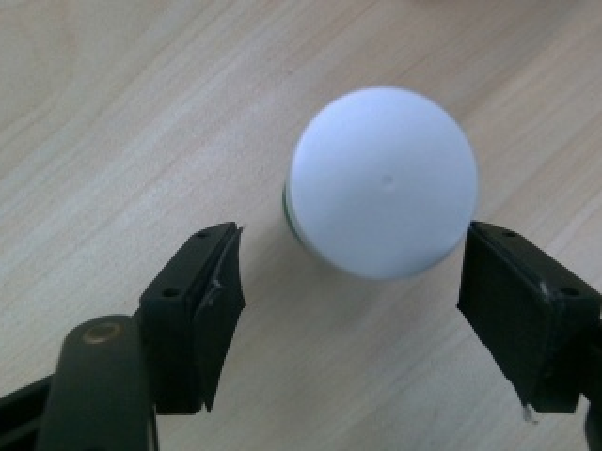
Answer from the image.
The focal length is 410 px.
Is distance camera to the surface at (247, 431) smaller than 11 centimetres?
no
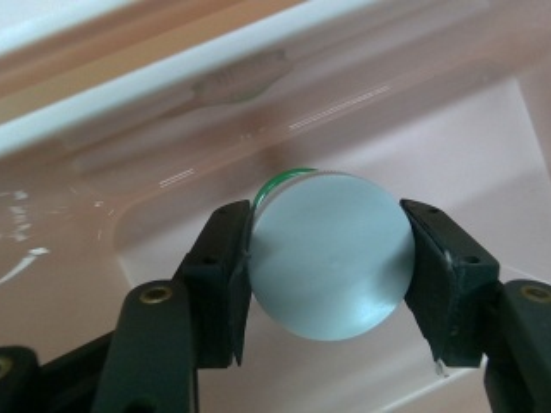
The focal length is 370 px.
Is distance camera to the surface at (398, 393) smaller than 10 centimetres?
no
